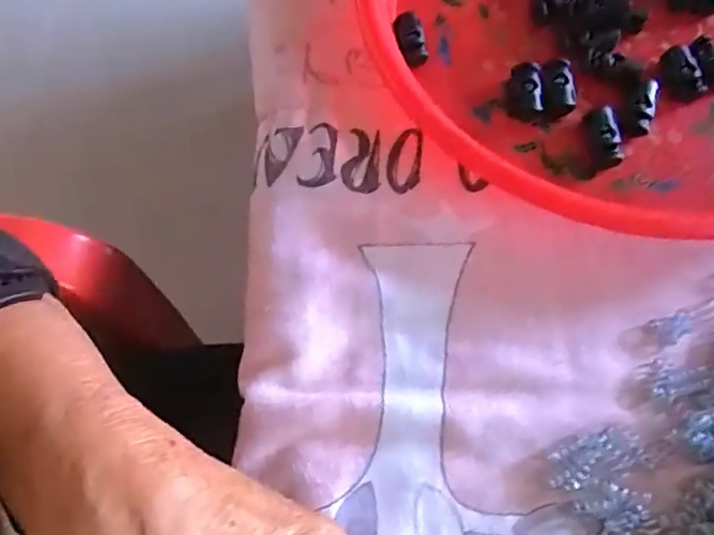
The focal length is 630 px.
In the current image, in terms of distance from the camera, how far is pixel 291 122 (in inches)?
11.51

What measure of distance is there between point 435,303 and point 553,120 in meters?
0.110

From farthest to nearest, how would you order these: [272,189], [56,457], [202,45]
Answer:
[202,45] → [272,189] → [56,457]

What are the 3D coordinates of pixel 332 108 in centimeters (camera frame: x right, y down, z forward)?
(-1.2, -7.6, 30.1)

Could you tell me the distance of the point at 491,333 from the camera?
260 millimetres

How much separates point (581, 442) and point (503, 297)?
6.3cm

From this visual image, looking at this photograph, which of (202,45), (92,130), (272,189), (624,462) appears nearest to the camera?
(624,462)

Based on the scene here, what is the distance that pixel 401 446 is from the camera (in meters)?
0.240

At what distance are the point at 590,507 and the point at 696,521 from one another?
1.43 inches

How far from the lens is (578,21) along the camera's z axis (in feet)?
1.030

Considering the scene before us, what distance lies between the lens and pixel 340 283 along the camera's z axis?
0.860 feet

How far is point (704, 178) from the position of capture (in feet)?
0.953

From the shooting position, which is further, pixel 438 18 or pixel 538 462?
pixel 438 18

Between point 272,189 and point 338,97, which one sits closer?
point 272,189

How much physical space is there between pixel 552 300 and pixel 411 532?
0.358 feet

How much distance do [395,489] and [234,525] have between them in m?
0.084

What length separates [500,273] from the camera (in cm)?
27.1

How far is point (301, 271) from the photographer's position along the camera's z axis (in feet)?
0.854

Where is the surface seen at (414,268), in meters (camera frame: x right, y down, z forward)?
(0.025, 0.000, 0.270)

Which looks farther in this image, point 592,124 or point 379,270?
point 592,124

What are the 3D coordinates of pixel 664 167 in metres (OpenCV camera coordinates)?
(0.141, -0.046, 0.293)

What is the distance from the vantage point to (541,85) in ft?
0.976

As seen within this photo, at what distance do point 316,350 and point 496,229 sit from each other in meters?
0.096
